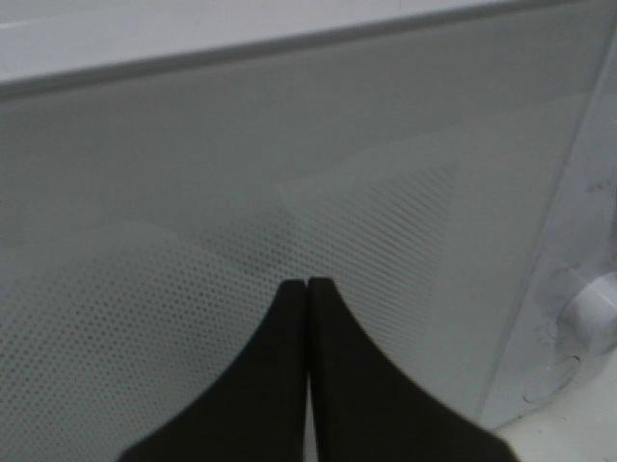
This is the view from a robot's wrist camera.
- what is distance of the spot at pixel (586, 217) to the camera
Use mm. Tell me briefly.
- Around 187mm.
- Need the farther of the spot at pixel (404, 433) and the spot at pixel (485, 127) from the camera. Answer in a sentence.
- The spot at pixel (485, 127) sits farther back.
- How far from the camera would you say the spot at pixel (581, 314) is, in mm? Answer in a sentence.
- It's roughly 216mm from the lens.
